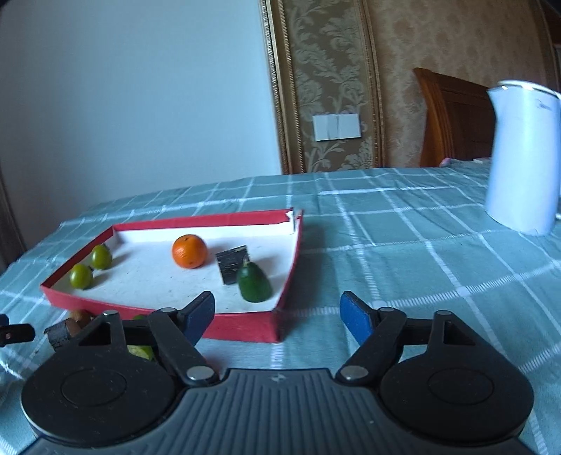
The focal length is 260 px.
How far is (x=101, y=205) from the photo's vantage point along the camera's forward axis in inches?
26.44

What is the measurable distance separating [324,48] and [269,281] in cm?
83.7

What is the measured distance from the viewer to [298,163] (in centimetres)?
85.2

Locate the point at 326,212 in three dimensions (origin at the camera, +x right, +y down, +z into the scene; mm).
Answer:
(77, -32, 407)

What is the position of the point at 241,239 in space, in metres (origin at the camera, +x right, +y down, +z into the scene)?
(-0.047, 0.009, 0.345)

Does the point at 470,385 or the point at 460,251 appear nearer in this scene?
the point at 470,385

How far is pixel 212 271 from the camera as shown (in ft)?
0.952

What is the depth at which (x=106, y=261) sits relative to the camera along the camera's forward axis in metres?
0.311

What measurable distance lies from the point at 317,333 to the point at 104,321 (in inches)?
6.24

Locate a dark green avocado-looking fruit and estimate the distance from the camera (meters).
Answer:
(254, 285), 0.228 meters

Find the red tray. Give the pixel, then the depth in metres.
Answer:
(241, 329), 0.185 metres

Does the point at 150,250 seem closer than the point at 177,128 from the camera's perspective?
Yes

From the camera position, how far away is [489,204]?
327 millimetres

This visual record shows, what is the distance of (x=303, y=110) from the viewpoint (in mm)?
788

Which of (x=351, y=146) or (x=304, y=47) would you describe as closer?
(x=304, y=47)

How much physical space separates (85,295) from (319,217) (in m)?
0.349

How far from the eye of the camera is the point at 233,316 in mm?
177

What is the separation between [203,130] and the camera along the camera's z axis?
825 mm

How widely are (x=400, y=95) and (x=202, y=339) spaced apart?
109.9cm
